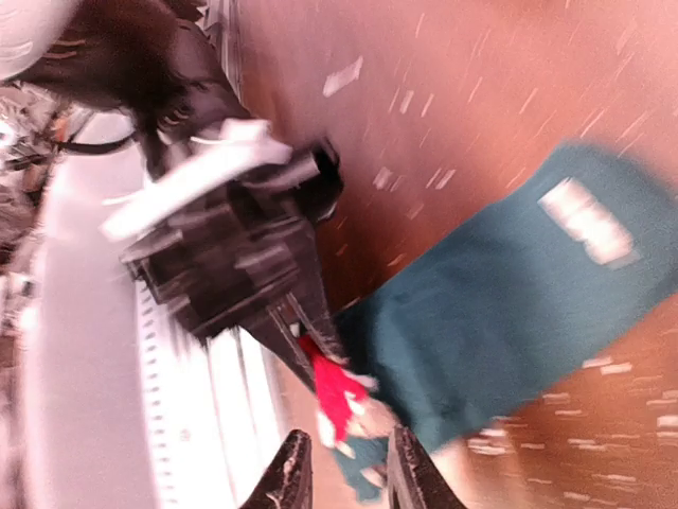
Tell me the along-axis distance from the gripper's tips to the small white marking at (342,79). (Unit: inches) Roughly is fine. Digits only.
9
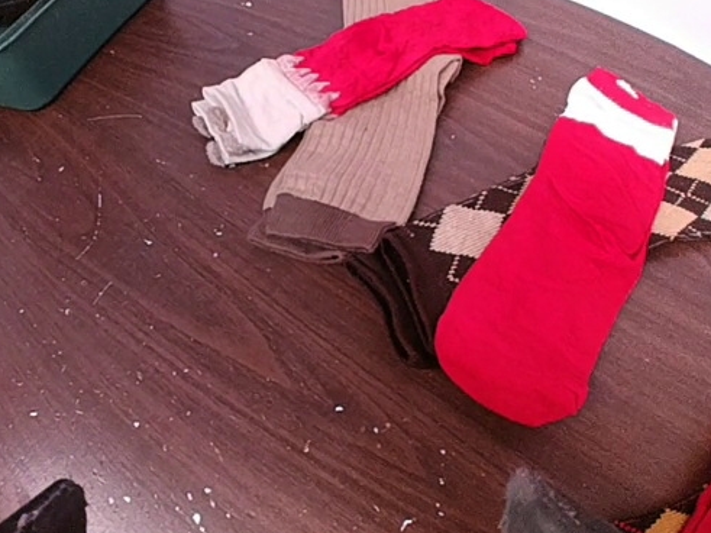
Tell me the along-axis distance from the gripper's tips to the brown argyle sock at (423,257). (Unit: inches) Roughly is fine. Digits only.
7
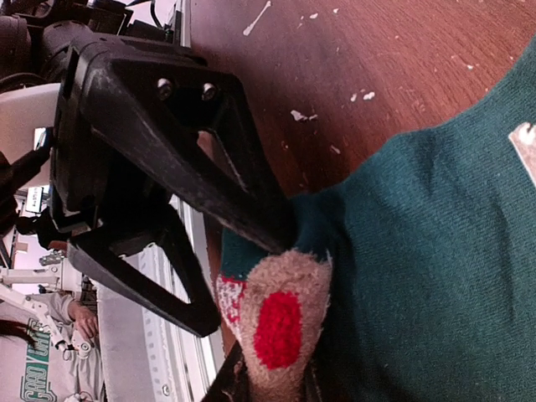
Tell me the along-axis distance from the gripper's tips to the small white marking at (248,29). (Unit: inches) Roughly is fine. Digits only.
6
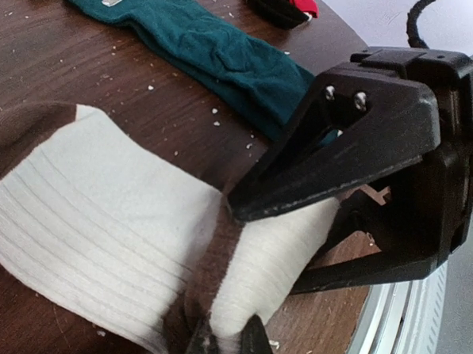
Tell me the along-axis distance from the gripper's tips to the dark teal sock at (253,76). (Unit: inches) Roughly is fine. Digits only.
5
